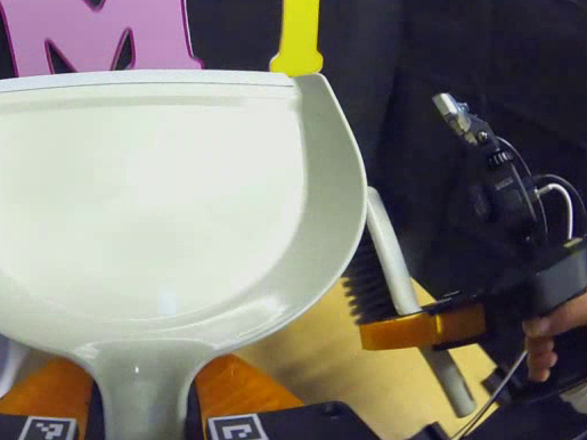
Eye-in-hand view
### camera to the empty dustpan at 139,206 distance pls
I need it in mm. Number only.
130

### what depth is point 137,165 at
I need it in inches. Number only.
5.1

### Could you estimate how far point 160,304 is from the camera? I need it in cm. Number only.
12.7

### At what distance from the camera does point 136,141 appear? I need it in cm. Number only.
13.0

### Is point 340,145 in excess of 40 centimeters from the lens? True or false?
false

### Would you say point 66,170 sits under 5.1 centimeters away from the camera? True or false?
false

